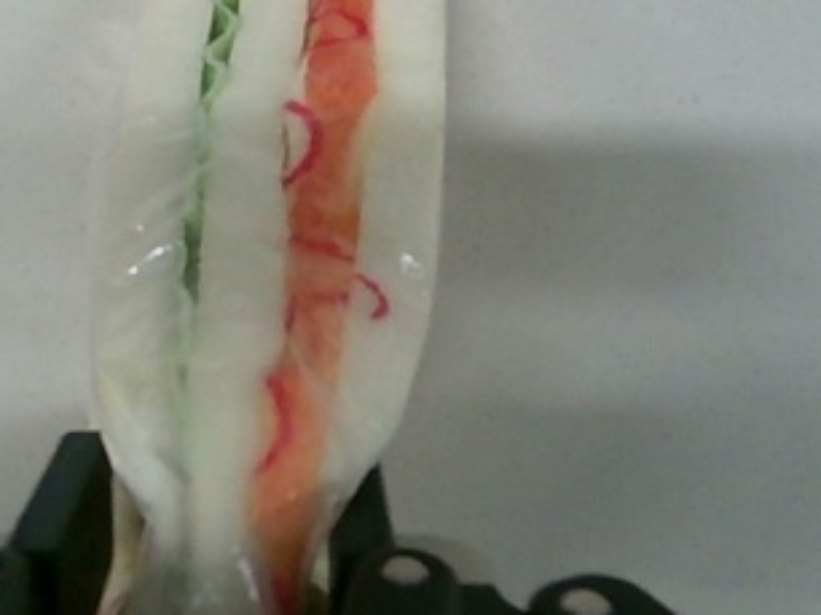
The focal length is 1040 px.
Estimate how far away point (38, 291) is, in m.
0.22
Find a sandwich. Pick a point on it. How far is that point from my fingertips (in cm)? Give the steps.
Where the fingertips would meet: at (222, 487), depth ≈ 16.3 cm
Sandwich: at (272, 170), depth ≈ 14.2 cm
Forward = object depth − fingertip depth = 14.2 − 16.3 = -2.1 cm
Right of the fingertips ≈ 0.8 cm
Down from the fingertips ≈ -5.0 cm
Total distance = √(forward² + right² + down²) = √((-2.1)² + 0.8² + (-5.0)²) = 5.5 cm
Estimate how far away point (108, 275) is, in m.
0.14
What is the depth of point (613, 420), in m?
0.22
